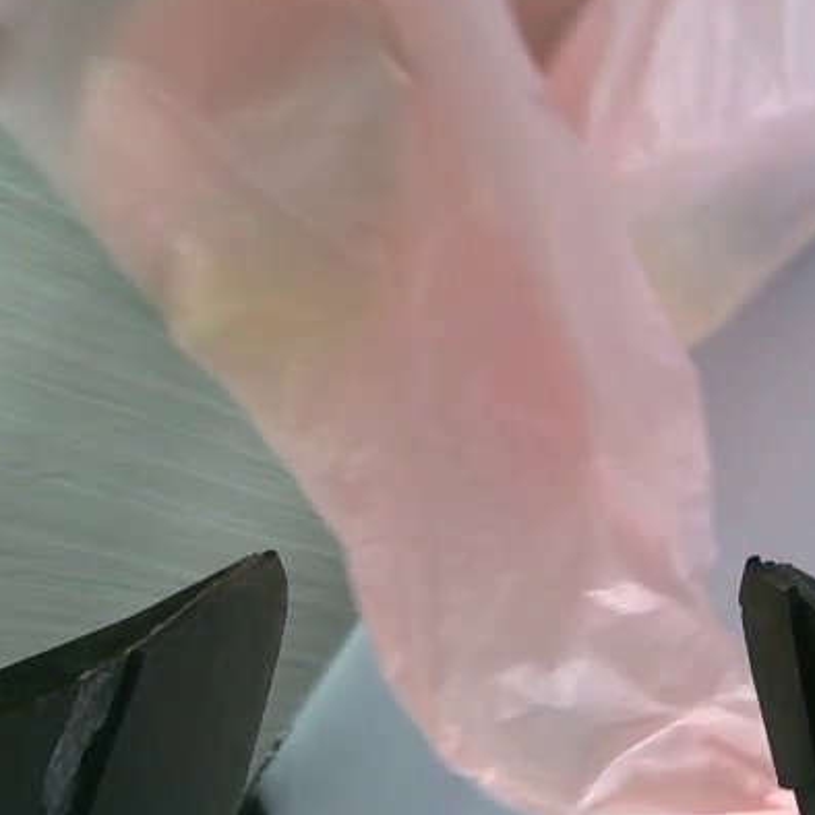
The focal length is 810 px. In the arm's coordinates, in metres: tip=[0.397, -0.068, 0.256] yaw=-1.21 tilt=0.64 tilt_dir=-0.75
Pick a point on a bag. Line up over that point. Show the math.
Bag: at (487, 447)
Spot straight below the gripper: (242, 281)
Error right in the picture ~ 0.024 m
Error up in the picture ~ -0.010 m
Picture right, in the arm's axes = (cos(yaw), sin(yaw)) = (cos(-1.21), sin(-1.21)) = (0.353, -0.936)
Picture up, in the arm's axes = (-sin(yaw), cos(yaw)) = (0.936, 0.353)
Move = error right * picture right + error up * picture up = 0.024 * (0.353, -0.936) + (-0.010) * (0.936, 0.353) = (-0.001, -0.026) m
Target = tip + move = (0.397, -0.068) + (-0.001, -0.026) = (0.396, -0.094) m
Distance to move = sqrt((-0.001)**2 + (-0.026)**2) = 0.026 m
Lined up before the move (within 0.02 m)? 0.026 >= 0.02, so no
